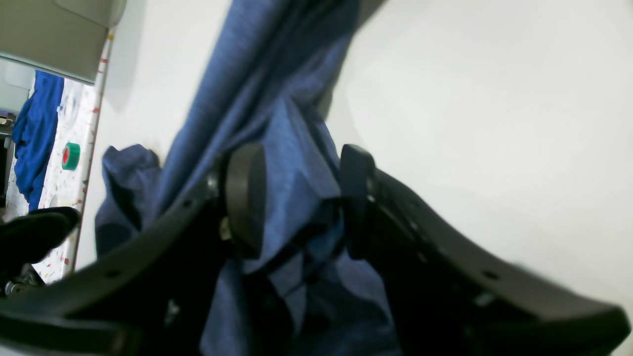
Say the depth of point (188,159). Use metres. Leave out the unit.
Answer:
0.204
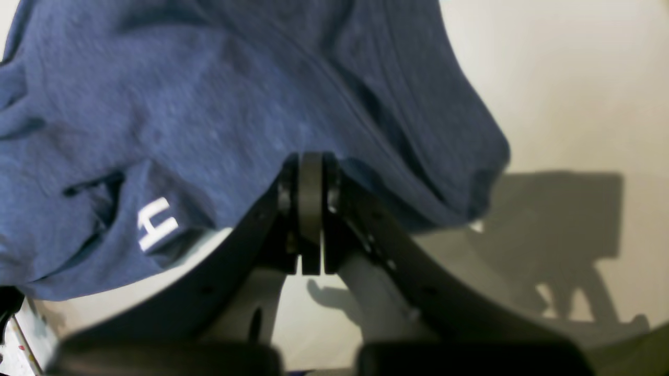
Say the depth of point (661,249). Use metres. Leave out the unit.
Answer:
0.101
